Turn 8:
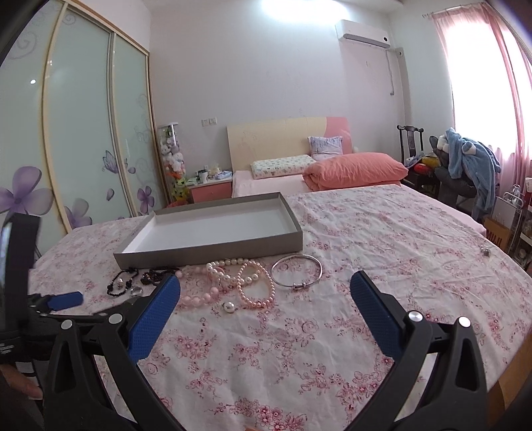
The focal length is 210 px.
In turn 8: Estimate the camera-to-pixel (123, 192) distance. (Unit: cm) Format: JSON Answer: {"value_cm": 143}
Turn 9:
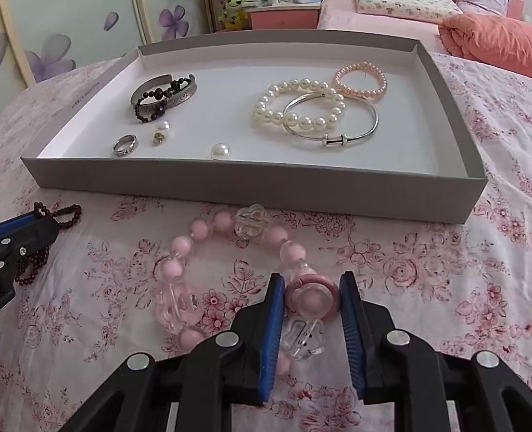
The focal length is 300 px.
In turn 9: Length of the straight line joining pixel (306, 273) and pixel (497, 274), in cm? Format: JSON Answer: {"value_cm": 10}
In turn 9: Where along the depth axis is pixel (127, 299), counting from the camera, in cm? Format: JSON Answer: {"value_cm": 14}
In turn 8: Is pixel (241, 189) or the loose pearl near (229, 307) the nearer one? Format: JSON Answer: {"value": "loose pearl near (229, 307)"}
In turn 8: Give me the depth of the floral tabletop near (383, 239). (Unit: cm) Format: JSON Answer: {"value_cm": 31}
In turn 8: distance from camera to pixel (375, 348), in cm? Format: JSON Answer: {"value_cm": 14}
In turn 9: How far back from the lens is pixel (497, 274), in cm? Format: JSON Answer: {"value_cm": 11}
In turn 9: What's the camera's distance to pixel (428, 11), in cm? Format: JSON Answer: {"value_cm": 116}
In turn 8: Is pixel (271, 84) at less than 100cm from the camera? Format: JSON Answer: {"value": false}
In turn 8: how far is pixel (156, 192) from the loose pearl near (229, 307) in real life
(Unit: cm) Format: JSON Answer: {"value_cm": 226}
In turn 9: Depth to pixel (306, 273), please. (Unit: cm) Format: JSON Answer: {"value_cm": 12}
